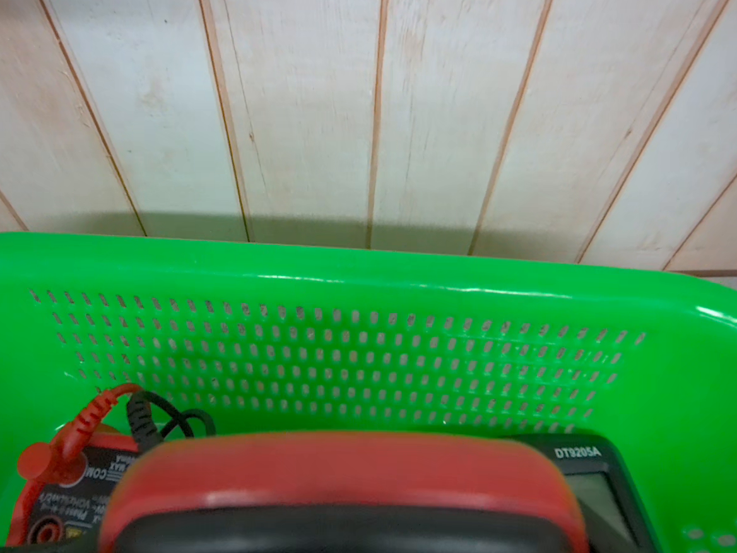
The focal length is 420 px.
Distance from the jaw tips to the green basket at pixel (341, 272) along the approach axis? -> Something like 78 millimeters.
